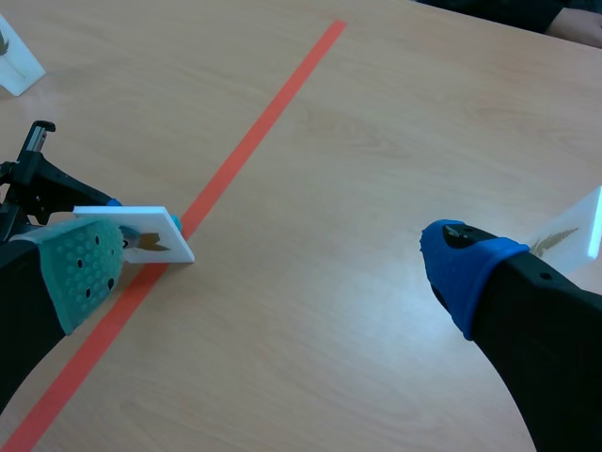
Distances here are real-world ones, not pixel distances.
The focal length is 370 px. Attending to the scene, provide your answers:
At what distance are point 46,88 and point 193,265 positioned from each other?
1.055ft

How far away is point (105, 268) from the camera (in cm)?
10.7

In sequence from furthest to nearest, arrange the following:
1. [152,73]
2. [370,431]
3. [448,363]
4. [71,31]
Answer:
1. [71,31]
2. [152,73]
3. [448,363]
4. [370,431]

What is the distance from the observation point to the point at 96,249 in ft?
0.335

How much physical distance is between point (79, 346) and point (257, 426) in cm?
16.2

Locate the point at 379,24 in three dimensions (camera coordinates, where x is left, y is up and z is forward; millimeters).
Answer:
(-104, 286, 524)

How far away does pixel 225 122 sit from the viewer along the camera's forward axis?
42.8 cm

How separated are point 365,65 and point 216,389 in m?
0.416

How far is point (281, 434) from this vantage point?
276 mm

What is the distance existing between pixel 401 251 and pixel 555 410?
0.949 feet

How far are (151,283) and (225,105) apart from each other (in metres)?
0.229

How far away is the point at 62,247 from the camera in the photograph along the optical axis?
0.091m

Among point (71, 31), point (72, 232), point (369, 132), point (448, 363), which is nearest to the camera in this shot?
point (72, 232)

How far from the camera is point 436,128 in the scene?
429 mm

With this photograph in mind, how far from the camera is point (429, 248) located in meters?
0.108

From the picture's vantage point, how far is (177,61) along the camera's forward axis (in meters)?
0.480

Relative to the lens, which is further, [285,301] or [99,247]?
[285,301]

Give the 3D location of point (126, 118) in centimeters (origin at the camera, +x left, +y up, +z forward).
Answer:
(21.3, 12.5, 43.0)

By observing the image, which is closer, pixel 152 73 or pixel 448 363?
pixel 448 363

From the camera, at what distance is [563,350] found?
6.4 cm

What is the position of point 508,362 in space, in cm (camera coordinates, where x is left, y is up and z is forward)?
(-4.4, -3.0, 7.9)

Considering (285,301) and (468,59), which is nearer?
(285,301)

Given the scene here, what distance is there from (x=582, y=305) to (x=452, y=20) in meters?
0.591
